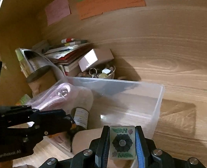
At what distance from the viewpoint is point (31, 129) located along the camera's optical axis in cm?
11.6

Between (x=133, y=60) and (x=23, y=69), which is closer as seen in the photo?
(x=133, y=60)

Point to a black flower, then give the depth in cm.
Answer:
(122, 142), 10.1 cm

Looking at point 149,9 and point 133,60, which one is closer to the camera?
point 149,9

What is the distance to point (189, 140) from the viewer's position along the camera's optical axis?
0.483 feet

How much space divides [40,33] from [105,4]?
36.7cm

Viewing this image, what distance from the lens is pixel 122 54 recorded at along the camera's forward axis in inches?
13.03

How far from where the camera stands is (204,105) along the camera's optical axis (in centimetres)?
19.3

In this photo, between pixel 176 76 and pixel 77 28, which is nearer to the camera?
pixel 176 76

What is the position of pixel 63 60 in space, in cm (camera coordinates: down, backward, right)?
(-6.8, -31.5, -11.3)

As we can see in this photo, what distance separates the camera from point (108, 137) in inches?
3.98

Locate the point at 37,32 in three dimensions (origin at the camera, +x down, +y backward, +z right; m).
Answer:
(-0.247, -0.464, -0.314)

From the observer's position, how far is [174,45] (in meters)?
0.234

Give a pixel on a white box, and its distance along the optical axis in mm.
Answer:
(93, 58), 299 mm

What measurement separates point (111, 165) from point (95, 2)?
1.208 ft

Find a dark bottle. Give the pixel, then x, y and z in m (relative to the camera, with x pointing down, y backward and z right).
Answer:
(81, 117), at (0.062, -0.218, -0.043)

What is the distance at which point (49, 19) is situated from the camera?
40.7 cm

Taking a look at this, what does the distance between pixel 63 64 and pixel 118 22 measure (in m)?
0.188

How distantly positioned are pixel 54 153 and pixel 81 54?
271 mm

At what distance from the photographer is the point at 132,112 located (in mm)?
245
